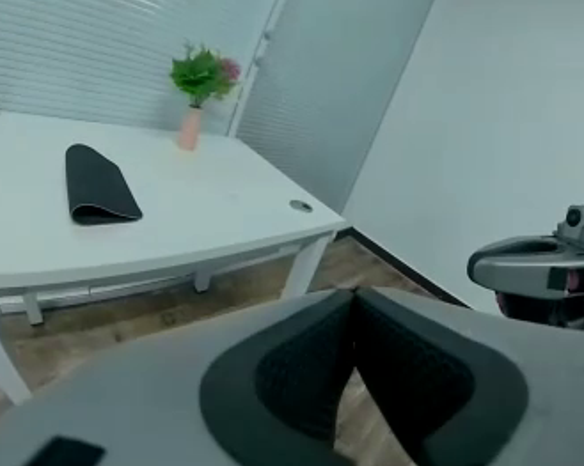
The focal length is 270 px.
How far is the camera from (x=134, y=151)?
2.252 feet

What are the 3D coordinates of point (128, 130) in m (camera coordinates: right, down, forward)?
(-0.537, -0.292, 0.788)

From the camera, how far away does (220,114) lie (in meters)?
1.008

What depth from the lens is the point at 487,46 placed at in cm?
119.4

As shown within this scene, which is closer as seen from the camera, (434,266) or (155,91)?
(155,91)

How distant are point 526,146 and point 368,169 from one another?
3.813ft

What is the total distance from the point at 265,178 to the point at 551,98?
1836 mm

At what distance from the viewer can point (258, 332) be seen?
0.087m

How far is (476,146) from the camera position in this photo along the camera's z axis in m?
1.439

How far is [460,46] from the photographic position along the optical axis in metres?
1.304

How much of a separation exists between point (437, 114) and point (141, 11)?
1779 millimetres

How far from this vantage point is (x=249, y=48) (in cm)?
88.6

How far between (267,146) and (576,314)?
1260 mm

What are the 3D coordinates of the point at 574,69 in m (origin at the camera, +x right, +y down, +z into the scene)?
(1.789, -0.927, 0.885)

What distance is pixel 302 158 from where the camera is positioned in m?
1.462

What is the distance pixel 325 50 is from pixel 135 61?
0.852m

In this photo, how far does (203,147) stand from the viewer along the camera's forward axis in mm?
880

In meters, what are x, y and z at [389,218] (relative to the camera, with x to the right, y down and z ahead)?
(0.734, -0.086, 1.970)

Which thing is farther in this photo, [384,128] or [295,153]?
[384,128]

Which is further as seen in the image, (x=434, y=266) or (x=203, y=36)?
(x=434, y=266)

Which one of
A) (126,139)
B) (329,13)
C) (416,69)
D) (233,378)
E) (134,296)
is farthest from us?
(416,69)

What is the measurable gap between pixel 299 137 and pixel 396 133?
0.862 meters

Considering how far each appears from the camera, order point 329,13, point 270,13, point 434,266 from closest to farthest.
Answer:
1. point 270,13
2. point 329,13
3. point 434,266
